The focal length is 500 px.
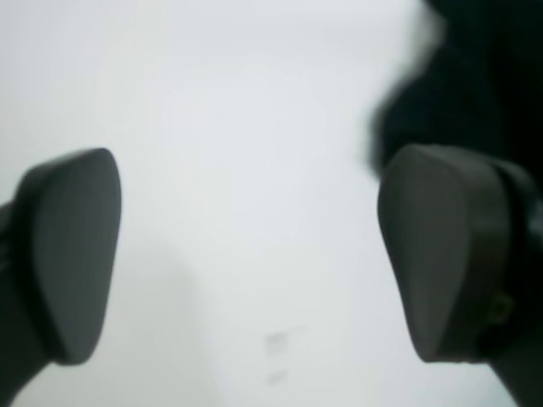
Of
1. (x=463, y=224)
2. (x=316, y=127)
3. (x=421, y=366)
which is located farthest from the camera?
(x=316, y=127)

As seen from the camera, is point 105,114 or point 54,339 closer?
point 54,339

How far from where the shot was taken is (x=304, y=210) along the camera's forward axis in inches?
10.95

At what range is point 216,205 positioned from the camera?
11.25 inches

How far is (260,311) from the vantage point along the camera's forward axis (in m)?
0.246

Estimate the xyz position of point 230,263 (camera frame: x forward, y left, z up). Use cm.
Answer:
(26.3, 2.1, -3.1)

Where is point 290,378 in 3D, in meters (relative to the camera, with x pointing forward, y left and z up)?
(0.225, -0.008, -0.079)

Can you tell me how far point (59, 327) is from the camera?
0.273ft

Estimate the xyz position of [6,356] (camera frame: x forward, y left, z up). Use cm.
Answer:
(7.7, 4.1, -2.4)

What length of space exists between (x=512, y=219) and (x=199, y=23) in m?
0.357

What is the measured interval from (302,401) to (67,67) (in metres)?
0.292

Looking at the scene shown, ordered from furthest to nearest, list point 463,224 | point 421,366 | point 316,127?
1. point 316,127
2. point 421,366
3. point 463,224

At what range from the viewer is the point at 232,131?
0.318 m

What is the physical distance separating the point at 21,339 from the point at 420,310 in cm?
6.8

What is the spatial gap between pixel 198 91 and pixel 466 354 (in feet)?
0.955

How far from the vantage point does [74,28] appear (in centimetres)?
39.9

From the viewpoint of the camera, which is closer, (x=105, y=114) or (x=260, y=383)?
(x=260, y=383)

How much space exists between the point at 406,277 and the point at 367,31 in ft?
0.994

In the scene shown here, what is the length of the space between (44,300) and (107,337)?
17.8 centimetres

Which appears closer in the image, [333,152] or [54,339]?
[54,339]

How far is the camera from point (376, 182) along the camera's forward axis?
0.284 metres

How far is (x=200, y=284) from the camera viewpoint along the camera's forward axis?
25.7 cm

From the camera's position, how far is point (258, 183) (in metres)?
0.292
